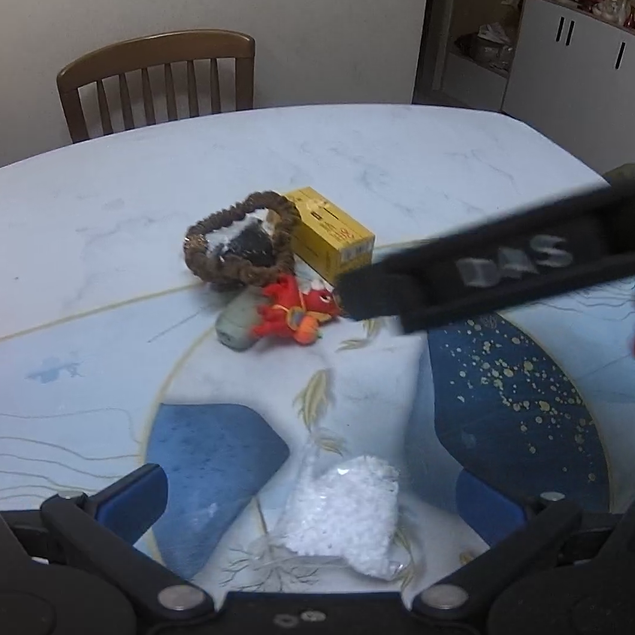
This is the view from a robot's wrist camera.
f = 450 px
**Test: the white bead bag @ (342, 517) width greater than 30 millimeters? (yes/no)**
yes

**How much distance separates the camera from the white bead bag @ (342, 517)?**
Maybe 16.7 centimeters.

